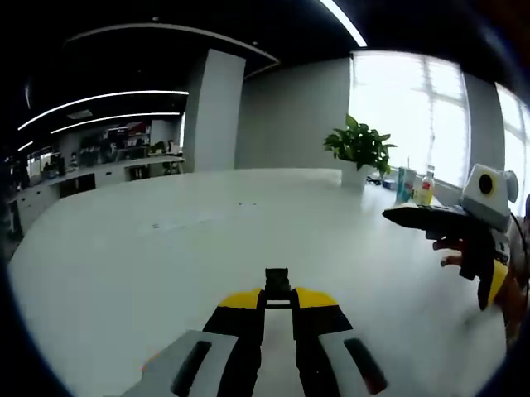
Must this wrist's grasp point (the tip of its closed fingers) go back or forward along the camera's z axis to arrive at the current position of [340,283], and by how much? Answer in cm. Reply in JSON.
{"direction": "forward", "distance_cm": 5.5}

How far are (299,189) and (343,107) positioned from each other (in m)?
2.22

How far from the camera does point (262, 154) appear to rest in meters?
3.40

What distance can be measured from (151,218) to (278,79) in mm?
3597

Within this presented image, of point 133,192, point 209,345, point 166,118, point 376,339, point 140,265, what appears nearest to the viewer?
point 209,345

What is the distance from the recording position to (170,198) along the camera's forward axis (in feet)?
1.30

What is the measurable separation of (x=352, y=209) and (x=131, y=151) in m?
3.60

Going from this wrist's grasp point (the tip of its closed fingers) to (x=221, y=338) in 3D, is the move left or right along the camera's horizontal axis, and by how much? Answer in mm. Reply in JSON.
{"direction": "left", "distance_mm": 18}

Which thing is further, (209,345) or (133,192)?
(133,192)

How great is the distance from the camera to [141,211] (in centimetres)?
29.5

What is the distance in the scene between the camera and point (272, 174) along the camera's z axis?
0.91 metres

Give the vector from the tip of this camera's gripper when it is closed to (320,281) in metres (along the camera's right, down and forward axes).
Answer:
(0.057, 0.034, 0.060)

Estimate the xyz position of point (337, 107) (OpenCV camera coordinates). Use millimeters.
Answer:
(954, -1477, 2162)

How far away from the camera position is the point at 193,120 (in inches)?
82.76

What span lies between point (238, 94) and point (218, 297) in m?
3.03

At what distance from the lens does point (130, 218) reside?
0.26 metres

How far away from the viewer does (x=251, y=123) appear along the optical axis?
3.48m

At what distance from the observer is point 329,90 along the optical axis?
2159mm

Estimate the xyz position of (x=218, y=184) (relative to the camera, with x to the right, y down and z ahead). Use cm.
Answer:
(-18.9, -8.3, 59.0)

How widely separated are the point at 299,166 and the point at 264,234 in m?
2.71

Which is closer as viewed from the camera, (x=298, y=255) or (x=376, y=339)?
(x=376, y=339)

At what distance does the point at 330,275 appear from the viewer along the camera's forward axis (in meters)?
0.19

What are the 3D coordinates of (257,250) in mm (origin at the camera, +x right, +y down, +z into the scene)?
(-22, 58, 235)

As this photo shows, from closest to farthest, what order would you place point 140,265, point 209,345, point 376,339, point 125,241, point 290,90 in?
point 209,345 → point 376,339 → point 140,265 → point 125,241 → point 290,90

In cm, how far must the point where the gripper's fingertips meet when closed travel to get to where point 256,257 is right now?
9.9

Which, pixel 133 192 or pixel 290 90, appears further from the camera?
pixel 290 90

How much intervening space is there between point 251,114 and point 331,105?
190.5 cm
